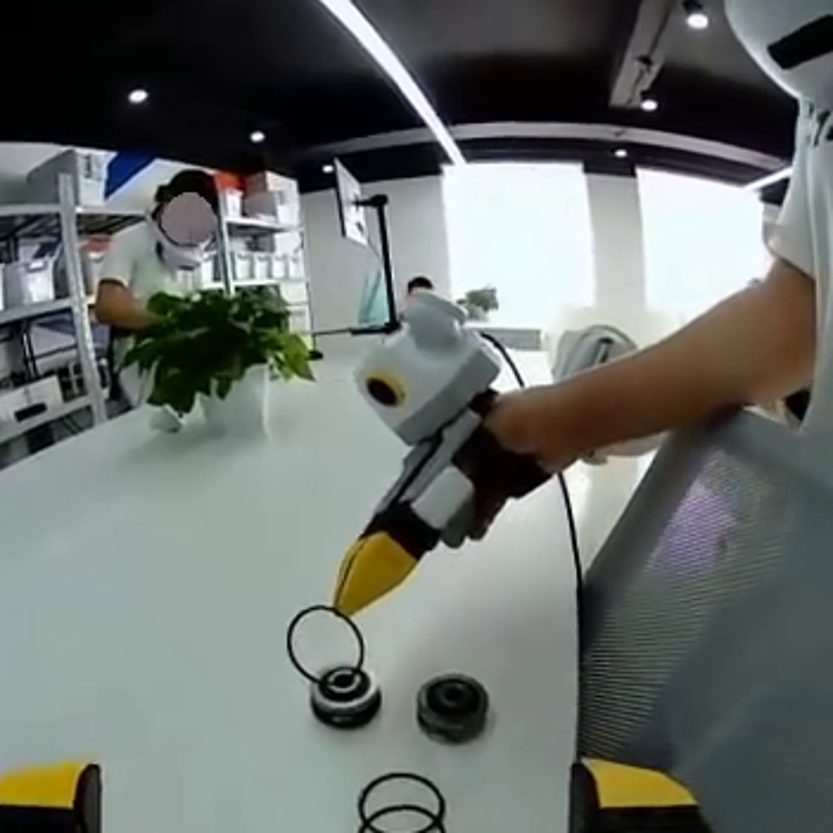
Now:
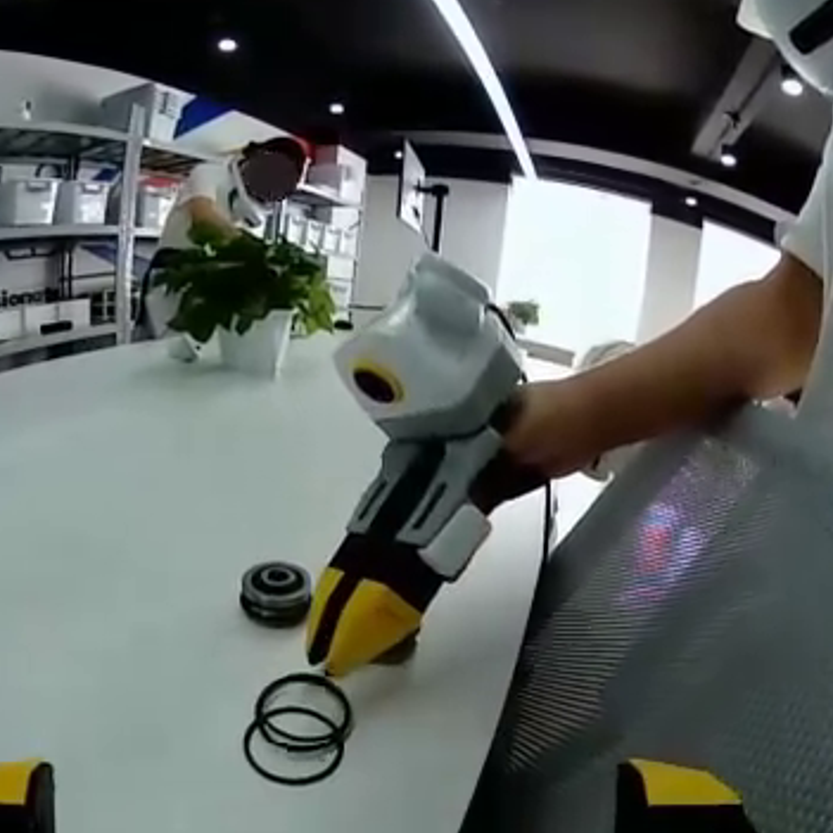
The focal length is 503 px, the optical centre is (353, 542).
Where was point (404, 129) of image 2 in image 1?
[328, 142]
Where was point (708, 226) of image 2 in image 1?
[642, 173]
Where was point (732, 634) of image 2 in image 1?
[766, 662]
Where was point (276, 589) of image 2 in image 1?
[346, 695]
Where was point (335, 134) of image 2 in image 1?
[261, 161]
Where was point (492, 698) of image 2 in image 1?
[561, 752]
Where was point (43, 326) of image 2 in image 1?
[17, 412]
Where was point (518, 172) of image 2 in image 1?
[446, 160]
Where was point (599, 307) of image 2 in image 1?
[553, 278]
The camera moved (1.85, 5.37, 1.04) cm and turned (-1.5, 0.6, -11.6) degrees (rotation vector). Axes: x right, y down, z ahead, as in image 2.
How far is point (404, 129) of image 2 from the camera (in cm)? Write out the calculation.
In image 1: (328, 142)
Lens distortion: too large to triangulate
Depth by eye ≈ 393.1 cm
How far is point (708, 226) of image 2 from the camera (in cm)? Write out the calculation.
In image 1: (642, 173)
Lens distortion: too large to triangulate
Depth by eye ≈ 375.9 cm
